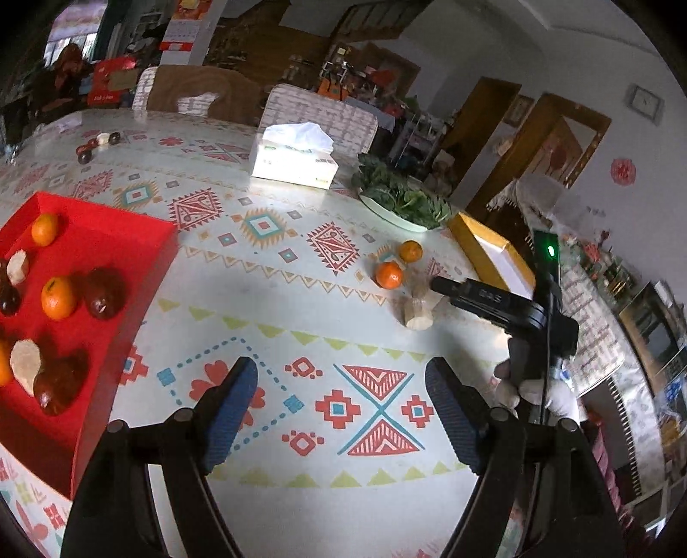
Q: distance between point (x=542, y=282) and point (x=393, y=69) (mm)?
Roughly 4723 millimeters

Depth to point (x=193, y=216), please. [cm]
Roughly 26.4 centimeters

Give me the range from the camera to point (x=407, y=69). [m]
Roughly 3.171 meters

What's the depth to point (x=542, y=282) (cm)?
Roughly 19.2 centimeters

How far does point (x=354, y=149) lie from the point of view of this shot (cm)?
Roughly 86.1 centimeters

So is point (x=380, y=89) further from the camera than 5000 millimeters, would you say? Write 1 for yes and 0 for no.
0

